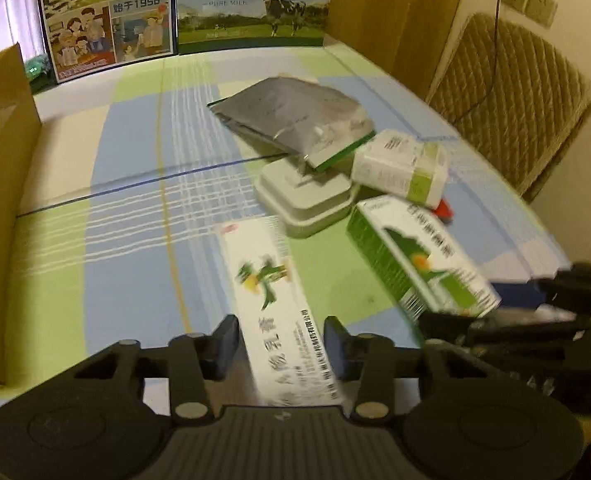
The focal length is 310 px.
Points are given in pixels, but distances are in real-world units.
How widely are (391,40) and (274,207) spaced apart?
2.530 ft

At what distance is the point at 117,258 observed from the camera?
0.642 ft

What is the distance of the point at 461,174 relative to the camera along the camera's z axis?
0.316 m

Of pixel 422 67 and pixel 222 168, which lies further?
pixel 422 67

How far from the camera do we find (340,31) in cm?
63.4

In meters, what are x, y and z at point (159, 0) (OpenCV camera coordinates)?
(-0.207, -0.380, 0.339)

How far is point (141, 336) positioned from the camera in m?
0.165

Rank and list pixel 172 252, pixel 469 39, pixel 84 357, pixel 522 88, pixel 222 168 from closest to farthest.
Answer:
pixel 84 357 → pixel 172 252 → pixel 222 168 → pixel 522 88 → pixel 469 39

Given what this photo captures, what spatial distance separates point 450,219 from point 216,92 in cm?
31.2

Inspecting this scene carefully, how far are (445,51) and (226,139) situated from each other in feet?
2.919

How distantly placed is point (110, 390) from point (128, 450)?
0.021 meters

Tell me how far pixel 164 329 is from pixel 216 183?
133 mm

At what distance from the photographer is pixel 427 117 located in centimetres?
39.1

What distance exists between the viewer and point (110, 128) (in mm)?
289

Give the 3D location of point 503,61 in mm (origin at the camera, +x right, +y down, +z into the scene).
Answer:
(545, -463, 561)

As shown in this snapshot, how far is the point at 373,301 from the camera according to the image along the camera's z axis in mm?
202

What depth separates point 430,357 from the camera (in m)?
0.080

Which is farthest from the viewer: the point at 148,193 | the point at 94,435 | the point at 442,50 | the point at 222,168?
the point at 442,50

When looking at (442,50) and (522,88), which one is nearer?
(522,88)

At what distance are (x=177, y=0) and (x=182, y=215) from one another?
1.292 ft

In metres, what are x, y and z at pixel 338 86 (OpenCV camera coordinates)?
(0.064, -0.222, 0.405)

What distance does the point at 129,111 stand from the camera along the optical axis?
314mm

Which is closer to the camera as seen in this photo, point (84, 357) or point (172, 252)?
point (84, 357)
